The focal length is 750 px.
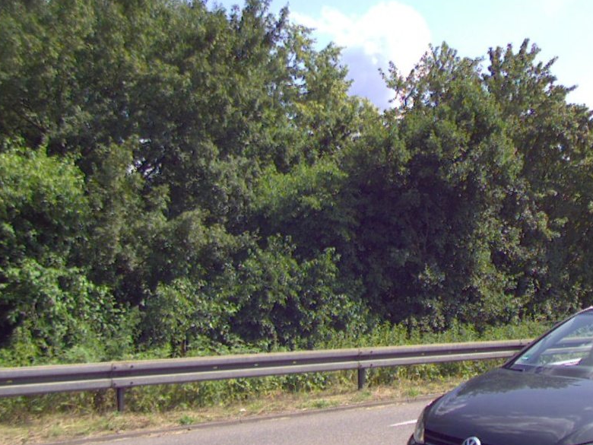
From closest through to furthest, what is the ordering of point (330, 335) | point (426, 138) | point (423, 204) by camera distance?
point (330, 335) → point (426, 138) → point (423, 204)

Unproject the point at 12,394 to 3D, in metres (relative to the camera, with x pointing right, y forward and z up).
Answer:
(-3.16, 8.42, -1.85)

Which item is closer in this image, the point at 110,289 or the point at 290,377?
the point at 290,377

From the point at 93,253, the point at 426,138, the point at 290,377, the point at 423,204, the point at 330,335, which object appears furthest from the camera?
the point at 423,204

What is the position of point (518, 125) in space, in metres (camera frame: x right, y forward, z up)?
(6.33, 21.47, 2.62)

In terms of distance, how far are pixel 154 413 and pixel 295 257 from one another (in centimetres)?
758

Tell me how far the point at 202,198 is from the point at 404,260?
15.4ft

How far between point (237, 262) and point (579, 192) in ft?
37.0

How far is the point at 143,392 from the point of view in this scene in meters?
10.3

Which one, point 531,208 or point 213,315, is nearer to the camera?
point 213,315

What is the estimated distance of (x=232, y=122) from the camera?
1917 centimetres

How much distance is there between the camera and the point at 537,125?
70.7 ft

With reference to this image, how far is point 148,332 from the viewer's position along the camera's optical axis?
44.4 ft

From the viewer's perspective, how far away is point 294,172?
19830mm

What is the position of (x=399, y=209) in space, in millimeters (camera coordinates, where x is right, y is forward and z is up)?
(2303, 16786, 270)

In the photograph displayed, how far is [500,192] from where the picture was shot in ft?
64.8

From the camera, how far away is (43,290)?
12.0 meters

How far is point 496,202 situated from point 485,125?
8.10ft

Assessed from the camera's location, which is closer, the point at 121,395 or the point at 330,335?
the point at 121,395

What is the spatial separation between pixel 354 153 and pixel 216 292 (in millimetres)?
4606

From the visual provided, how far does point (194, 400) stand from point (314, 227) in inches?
254

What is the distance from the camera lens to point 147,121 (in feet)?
54.9

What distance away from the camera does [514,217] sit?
20.4 meters
